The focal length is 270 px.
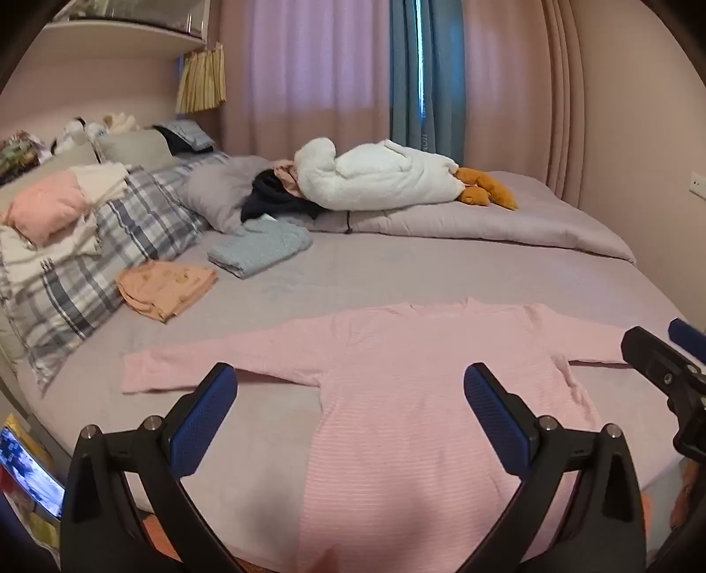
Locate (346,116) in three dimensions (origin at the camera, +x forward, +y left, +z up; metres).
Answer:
(1.267, 0.041, 0.944)

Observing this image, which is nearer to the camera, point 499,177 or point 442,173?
point 442,173

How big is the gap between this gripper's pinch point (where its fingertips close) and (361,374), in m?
0.229

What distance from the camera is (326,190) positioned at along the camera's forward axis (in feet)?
2.228

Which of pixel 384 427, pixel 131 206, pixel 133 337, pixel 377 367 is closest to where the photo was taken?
pixel 384 427

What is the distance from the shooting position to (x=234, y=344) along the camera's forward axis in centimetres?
40.0

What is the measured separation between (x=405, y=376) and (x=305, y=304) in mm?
238

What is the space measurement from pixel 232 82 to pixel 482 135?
4.832ft

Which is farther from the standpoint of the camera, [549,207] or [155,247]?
[549,207]

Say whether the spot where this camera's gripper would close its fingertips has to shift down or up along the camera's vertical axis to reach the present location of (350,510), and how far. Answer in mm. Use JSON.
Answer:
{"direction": "down", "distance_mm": 175}

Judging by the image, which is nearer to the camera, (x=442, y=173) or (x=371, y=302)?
(x=371, y=302)

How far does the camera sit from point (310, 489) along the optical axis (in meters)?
0.213

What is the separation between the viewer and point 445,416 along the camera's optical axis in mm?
281

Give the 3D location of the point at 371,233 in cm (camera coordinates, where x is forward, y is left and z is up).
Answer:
(77.4, -5.1, 16.0)

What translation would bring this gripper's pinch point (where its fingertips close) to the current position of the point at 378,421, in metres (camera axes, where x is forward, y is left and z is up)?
(0.152, -0.028, -0.117)

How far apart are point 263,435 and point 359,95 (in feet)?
5.029

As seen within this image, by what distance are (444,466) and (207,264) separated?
26.83 inches

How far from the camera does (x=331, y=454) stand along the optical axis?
24.8 cm

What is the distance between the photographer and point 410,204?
74.5 cm

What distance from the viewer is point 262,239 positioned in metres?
0.677

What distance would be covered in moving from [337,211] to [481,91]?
3.876ft

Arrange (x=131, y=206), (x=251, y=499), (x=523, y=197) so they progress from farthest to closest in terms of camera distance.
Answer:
(x=523, y=197), (x=131, y=206), (x=251, y=499)

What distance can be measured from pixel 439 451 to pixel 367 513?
0.335ft

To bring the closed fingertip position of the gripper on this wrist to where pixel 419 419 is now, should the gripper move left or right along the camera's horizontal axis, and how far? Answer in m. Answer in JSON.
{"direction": "right", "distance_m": 0.076}

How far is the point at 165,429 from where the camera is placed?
0.197 feet

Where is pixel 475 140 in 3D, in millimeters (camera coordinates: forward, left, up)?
(1232, -674, 826)

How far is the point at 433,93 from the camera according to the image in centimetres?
111.4
